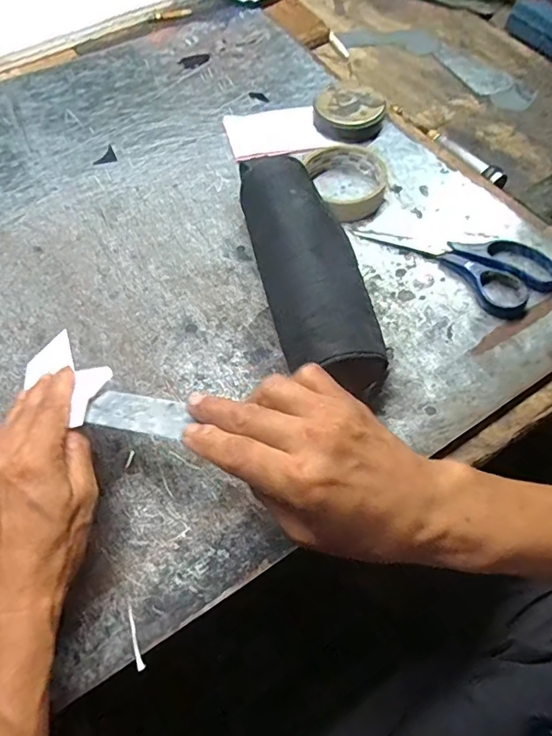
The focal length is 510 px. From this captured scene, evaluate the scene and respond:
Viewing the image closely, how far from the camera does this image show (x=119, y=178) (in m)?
0.525

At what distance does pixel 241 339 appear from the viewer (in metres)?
0.430

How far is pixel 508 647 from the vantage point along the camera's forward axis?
46.4 centimetres

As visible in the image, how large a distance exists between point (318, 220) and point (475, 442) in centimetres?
21.0

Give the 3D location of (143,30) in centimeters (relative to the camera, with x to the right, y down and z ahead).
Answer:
(-17.4, -44.2, 67.3)

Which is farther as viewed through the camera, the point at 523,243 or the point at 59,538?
the point at 523,243

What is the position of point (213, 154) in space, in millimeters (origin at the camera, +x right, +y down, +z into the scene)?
(-66, -227, 546)

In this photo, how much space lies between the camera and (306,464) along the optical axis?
0.252 m

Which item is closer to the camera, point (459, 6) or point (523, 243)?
point (523, 243)

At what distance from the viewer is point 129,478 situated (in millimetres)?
372

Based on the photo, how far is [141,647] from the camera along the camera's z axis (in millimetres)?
315

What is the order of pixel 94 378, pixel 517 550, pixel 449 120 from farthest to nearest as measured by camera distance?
pixel 449 120, pixel 94 378, pixel 517 550

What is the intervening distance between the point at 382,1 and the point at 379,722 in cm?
88.0

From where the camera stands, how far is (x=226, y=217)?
19.61 inches

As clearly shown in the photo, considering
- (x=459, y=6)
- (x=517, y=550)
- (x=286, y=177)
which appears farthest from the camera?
(x=459, y=6)

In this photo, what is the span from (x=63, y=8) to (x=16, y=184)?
1.028ft

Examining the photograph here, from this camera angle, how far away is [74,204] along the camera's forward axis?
1.654ft

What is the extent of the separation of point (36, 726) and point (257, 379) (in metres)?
0.253

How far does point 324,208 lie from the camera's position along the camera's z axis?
1.409ft

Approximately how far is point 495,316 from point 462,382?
0.235 feet

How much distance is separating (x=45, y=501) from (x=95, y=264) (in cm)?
24.8

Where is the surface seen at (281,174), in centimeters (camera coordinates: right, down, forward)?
(0.5, -16.1, 42.7)

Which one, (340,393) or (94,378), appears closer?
(340,393)
